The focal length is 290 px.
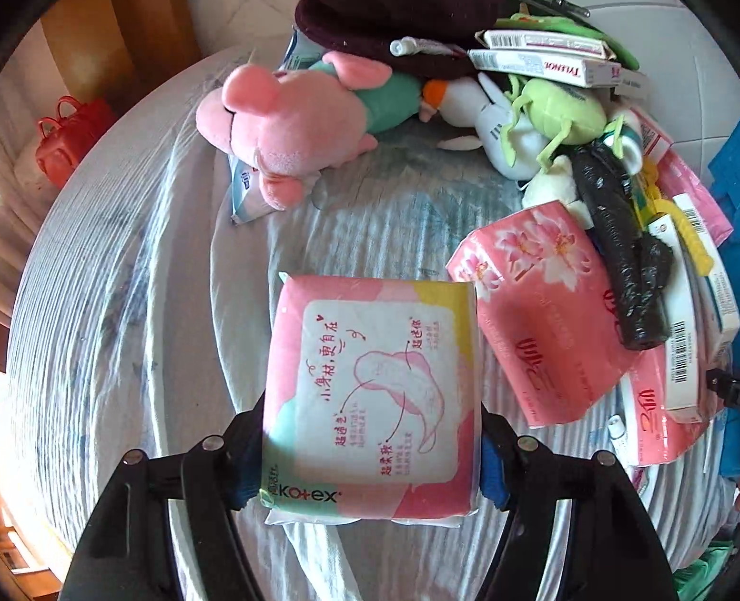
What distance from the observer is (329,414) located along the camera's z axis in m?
0.083

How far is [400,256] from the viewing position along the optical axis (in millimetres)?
193

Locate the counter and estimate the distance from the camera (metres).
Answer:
(130, 297), 0.170 metres

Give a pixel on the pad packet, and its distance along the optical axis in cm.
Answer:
(371, 393), 8.6 cm

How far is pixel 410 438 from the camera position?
0.081 metres

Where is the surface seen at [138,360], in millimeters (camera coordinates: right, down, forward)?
(-159, 40, 152)

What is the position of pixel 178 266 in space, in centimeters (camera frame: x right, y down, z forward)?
(-13.6, -2.5, 17.6)

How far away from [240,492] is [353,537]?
102 mm

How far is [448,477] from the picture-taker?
0.249 ft

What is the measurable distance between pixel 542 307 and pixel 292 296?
116 mm

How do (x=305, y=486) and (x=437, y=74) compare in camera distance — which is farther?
(x=437, y=74)

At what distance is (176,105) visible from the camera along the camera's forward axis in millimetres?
287

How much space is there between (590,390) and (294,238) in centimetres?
20.4

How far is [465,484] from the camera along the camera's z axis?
75 millimetres

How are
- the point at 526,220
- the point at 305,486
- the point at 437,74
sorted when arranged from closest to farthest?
the point at 305,486
the point at 526,220
the point at 437,74

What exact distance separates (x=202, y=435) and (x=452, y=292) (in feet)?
0.515

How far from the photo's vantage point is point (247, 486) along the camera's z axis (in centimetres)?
6.7

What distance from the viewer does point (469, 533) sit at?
124 millimetres

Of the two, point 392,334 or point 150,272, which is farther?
point 150,272
